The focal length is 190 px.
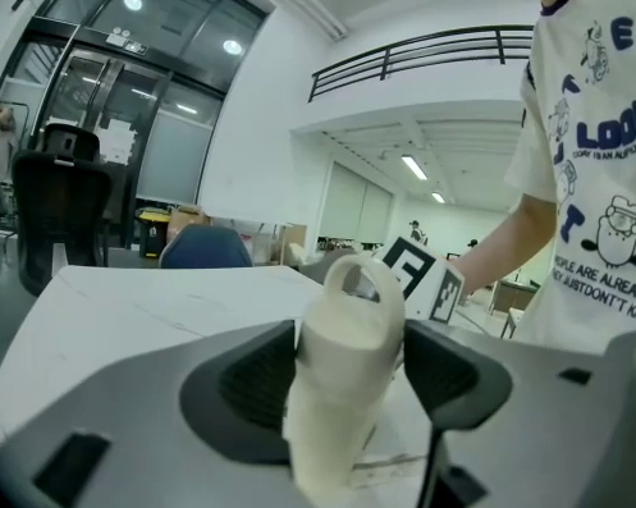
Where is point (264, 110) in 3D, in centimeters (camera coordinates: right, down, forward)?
(-95.6, -226.8, 261.1)

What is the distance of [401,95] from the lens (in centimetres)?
158.1

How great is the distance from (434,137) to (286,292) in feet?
10.621

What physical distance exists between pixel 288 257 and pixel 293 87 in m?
3.041

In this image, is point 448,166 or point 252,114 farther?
point 448,166

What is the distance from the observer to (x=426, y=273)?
14.5 cm

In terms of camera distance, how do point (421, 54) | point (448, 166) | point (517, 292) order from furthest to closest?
point (448, 166) > point (517, 292) > point (421, 54)

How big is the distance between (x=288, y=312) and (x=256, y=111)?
3.294 m

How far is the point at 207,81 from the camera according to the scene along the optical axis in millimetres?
2051

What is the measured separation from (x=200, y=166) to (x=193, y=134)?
19.17 inches

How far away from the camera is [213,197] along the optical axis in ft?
8.655

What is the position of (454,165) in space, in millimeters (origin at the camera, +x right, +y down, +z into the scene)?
(2732, -1746, 3002)

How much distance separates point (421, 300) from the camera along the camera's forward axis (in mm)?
141

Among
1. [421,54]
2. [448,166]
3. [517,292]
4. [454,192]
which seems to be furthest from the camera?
[454,192]

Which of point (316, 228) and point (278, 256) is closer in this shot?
point (278, 256)

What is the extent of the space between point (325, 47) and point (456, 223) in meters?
5.656

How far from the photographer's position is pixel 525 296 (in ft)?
7.622

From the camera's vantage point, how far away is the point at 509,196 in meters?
3.302

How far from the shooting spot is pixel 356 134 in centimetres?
315.2

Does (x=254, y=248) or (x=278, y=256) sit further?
(x=278, y=256)

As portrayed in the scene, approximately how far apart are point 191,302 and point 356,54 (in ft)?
13.431

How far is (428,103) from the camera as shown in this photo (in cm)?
138.1

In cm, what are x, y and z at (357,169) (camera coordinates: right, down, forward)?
(95.0, -209.9, 440.6)
